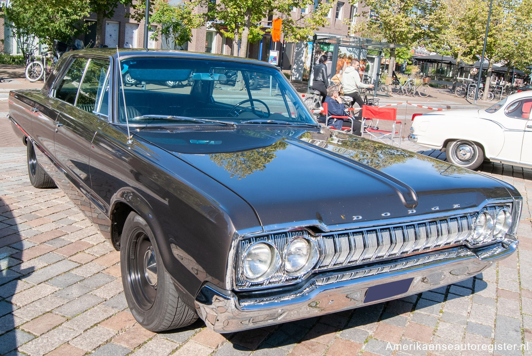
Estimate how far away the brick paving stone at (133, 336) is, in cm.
283.0
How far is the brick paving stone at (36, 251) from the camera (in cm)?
394.3
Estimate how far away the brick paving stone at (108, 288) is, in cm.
339.5
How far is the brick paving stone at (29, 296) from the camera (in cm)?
327.5
